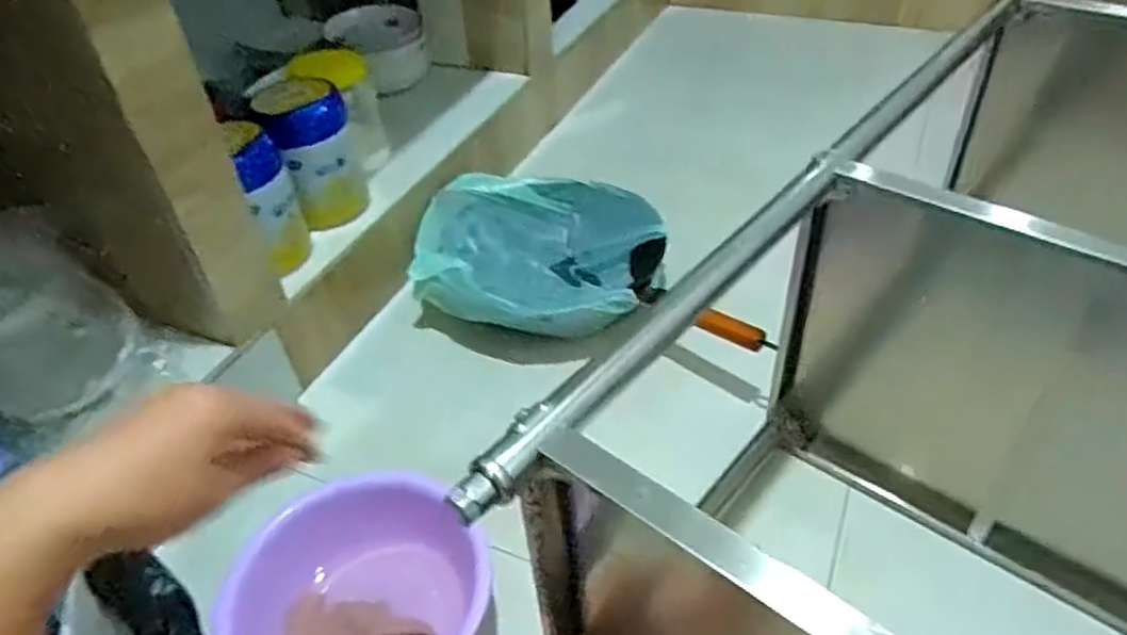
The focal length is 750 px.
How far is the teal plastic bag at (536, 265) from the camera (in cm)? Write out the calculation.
Endpoints: (413, 245), (663, 275)
Real size ≈ 39.8 cm
Size in the image = √((663 - 413)² + (275 - 245)²) = 252 px
Distance from the camera = focal length · real size / size in the image = 750 · 39.8 / 252 = 118.5 cm
